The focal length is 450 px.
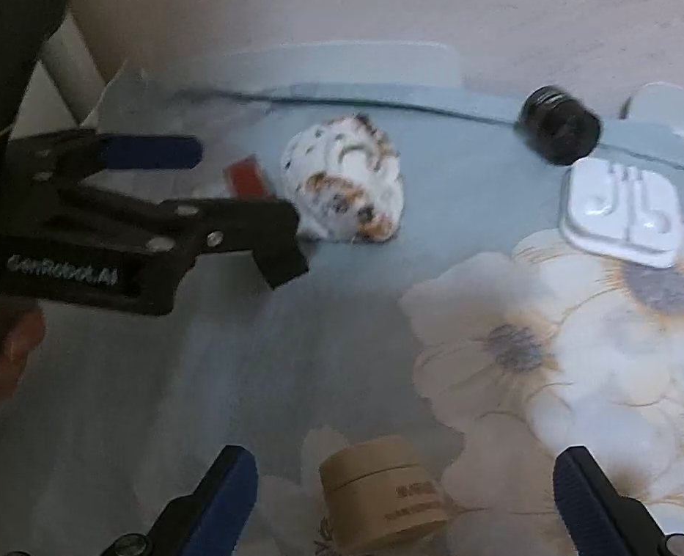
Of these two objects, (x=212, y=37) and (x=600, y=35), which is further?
(x=212, y=37)

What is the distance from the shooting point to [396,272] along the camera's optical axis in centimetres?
20.0

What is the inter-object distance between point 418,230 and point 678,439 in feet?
0.489

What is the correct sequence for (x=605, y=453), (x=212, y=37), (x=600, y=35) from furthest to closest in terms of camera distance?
(x=212, y=37) → (x=600, y=35) → (x=605, y=453)

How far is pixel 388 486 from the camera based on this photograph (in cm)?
12.3

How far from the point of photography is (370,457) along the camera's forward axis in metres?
0.132

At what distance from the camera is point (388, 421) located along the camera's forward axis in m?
0.160

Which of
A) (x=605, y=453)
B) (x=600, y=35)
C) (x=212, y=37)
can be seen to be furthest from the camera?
(x=212, y=37)

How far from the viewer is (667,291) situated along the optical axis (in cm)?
16.5

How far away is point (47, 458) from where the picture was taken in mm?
185

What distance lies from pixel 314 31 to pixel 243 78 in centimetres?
7.4

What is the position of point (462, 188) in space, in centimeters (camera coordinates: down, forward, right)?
(-4.7, 22.3, 6.0)

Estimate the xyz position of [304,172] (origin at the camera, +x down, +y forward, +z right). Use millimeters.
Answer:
(-47, 196, -17)

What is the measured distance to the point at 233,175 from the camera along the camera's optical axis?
226mm

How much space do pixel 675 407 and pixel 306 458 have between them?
14.7 cm

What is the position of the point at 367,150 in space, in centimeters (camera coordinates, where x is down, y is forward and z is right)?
(-5.9, 20.0, 1.1)

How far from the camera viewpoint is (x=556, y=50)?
207 mm

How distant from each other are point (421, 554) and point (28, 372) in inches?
9.48

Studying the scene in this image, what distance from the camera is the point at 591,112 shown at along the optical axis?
0.199 metres

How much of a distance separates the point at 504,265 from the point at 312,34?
0.188 meters

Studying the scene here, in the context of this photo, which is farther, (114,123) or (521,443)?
(114,123)

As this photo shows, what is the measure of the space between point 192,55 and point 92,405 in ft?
0.820
